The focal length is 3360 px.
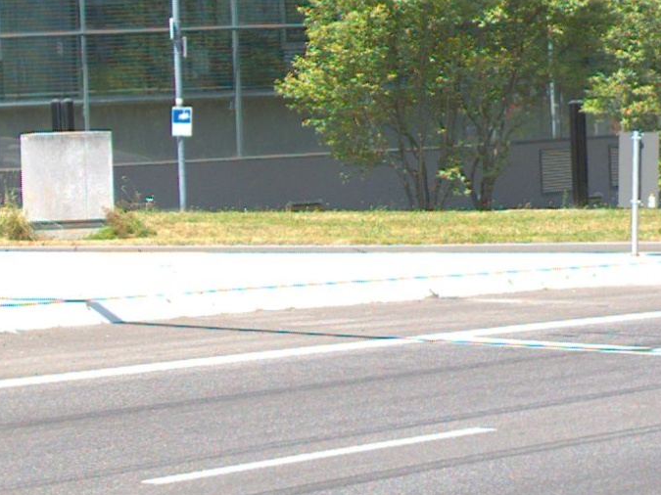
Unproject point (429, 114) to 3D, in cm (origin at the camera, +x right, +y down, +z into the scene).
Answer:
(155, -206, 5248)

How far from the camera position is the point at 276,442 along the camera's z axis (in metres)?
16.4

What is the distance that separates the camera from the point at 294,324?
24545mm

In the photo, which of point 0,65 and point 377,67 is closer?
point 377,67

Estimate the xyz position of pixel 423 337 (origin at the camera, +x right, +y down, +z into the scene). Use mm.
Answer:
(658, 632, 23695)

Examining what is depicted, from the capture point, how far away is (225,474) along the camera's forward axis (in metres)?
15.0

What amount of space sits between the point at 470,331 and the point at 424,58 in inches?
1098

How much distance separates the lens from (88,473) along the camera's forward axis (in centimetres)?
1486

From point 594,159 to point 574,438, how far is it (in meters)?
46.0

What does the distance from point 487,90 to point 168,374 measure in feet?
106

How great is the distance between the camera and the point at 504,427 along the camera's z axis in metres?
17.3

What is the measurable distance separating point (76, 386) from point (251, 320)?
5.61 meters

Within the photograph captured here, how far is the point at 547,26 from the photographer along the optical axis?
52.5 m

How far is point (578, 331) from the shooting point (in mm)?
24553

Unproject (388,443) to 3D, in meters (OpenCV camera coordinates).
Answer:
(0.29, 0.96, 16.52)

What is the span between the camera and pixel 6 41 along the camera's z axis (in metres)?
55.3

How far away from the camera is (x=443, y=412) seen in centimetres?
1809

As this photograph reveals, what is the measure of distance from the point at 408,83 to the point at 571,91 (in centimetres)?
323

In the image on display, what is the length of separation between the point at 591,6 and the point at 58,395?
109 ft
